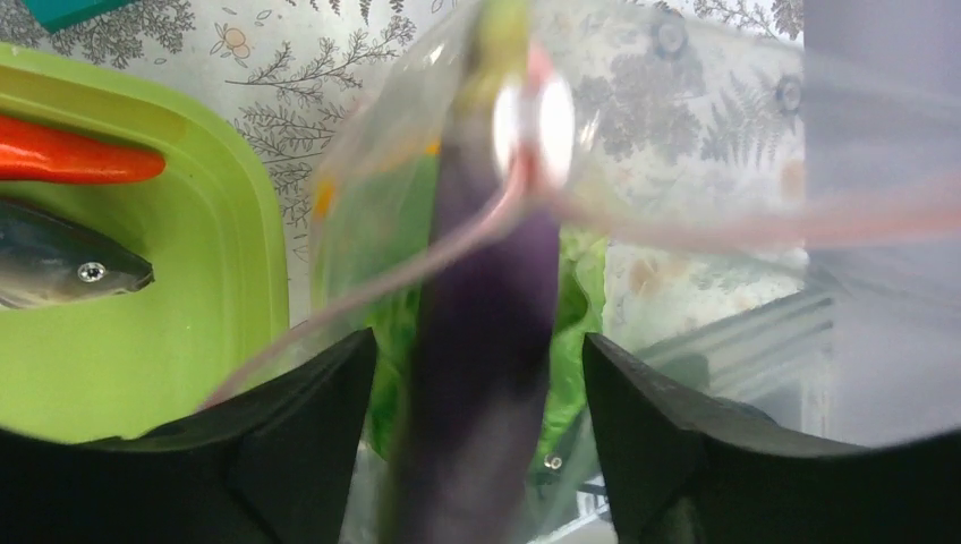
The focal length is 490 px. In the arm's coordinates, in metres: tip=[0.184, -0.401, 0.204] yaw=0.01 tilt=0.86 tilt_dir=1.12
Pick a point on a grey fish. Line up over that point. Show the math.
Grey fish: at (57, 264)
Spot straight below the gripper: (475, 338)
Gap right in the image ≈ -0.139 m
Gap up in the image ≈ 0.014 m
Image right, in the arm's axes = (cos(yaw), sin(yaw)) = (cos(0.01), sin(0.01)) = (1.000, 0.010)
Image up, in the arm's axes = (-sin(yaw), cos(yaw)) = (-0.010, 1.000)
Move = gap right * image right + gap up * image up = -0.139 * (1.000, 0.010) + 0.014 * (-0.010, 1.000) = (-0.139, 0.013) m
New position = tip + move = (0.184, -0.401) + (-0.139, 0.013) = (0.045, -0.388) m
Length of the move = sqrt((-0.139)^2 + 0.013^2) = 0.140 m
Lined up before the move (within 0.02 m)? 0.140 >= 0.02, so no
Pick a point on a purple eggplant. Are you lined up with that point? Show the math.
Purple eggplant: at (500, 272)
Spot straight below the gripper: (475, 338)
Gap right in the image ≈ 0.000 m
Gap up in the image ≈ 0.021 m
Image right, in the arm's axes = (cos(yaw), sin(yaw)) = (cos(0.01), sin(0.01)) = (1.000, 0.010)
Image up, in the arm's axes = (-sin(yaw), cos(yaw)) = (-0.010, 1.000)
Move = gap right * image right + gap up * image up = 0.000 * (1.000, 0.010) + 0.021 * (-0.010, 1.000) = (0.000, 0.021) m
New position = tip + move = (0.184, -0.401) + (0.000, 0.021) = (0.184, -0.380) m
Length of the move = sqrt(0.000^2 + 0.021^2) = 0.021 m
Lined up (within 0.02 m)? 0.021 >= 0.02, so no
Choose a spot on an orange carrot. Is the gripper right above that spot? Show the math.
Orange carrot: at (69, 160)
Spot straight below the gripper: (475, 338)
Gap right in the image ≈ -0.133 m
Gap up in the image ≈ 0.063 m
Image right, in the arm's axes = (cos(yaw), sin(yaw)) = (cos(0.01), sin(0.01)) = (1.000, 0.010)
Image up, in the arm's axes = (-sin(yaw), cos(yaw)) = (-0.010, 1.000)
Move = gap right * image right + gap up * image up = -0.133 * (1.000, 0.010) + 0.063 * (-0.010, 1.000) = (-0.134, 0.062) m
New position = tip + move = (0.184, -0.401) + (-0.134, 0.062) = (0.050, -0.339) m
Length of the move = sqrt((-0.134)^2 + 0.062^2) = 0.148 m
Lined up (within 0.02 m)? 0.148 >= 0.02, so no
